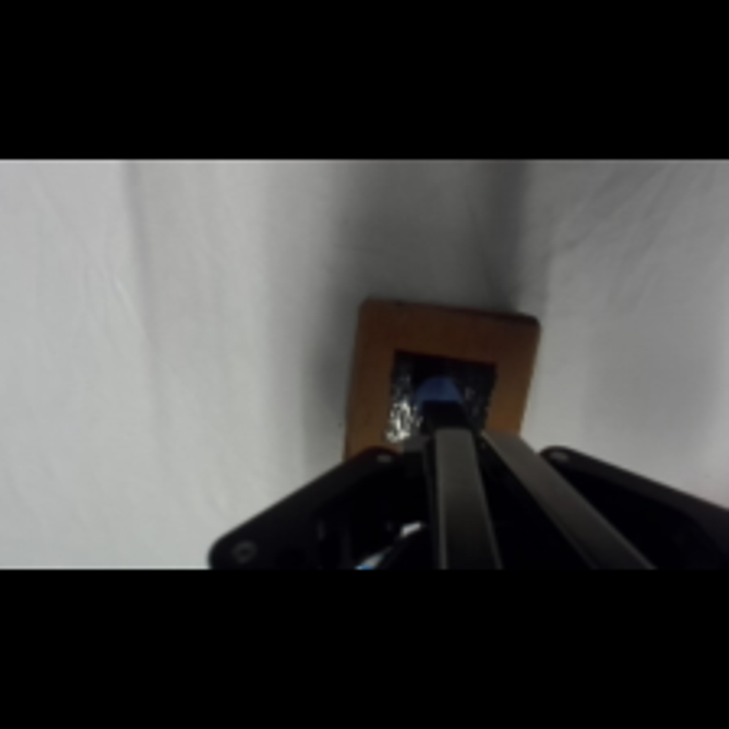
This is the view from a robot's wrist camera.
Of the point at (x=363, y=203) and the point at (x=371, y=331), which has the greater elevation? The point at (x=371, y=331)
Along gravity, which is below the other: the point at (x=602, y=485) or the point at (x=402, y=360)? The point at (x=402, y=360)
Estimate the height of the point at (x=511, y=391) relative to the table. 3.8 cm
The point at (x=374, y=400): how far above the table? 3.8 cm
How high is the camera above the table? 22.9 cm
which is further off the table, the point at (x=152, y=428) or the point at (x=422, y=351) The point at (x=422, y=351)
